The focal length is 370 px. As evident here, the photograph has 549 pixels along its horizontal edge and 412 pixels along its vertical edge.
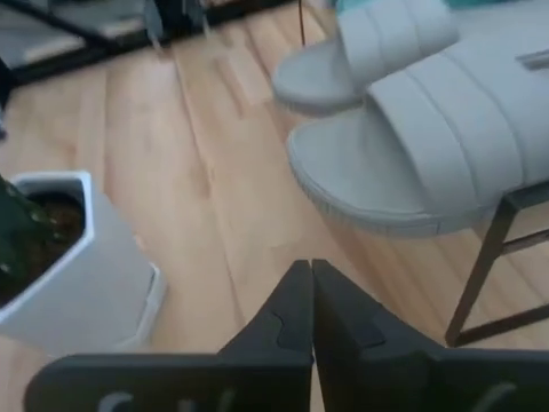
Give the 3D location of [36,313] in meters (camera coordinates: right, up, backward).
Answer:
(-0.162, -0.073, -0.250)

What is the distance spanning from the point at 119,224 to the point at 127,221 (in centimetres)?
13.4

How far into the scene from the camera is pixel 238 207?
44.4 cm

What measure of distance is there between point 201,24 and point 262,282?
62.2cm

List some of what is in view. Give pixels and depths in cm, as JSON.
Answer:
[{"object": "grey slides", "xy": [452, 109], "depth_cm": 18.3}]

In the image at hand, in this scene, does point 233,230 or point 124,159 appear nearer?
point 233,230

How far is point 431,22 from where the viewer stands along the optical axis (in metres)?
0.245

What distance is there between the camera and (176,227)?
442 mm

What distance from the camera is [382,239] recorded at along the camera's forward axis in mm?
380

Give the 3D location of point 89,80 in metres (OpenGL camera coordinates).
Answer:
(-0.365, 0.247, -0.730)

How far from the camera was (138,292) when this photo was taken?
0.340 m

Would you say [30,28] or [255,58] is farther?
[30,28]

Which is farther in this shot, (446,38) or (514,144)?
(446,38)

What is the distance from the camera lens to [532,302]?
1.029 ft

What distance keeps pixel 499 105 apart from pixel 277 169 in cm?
31.4

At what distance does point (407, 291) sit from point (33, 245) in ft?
1.030

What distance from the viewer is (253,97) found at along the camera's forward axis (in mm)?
588

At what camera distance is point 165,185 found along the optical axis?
1.612ft
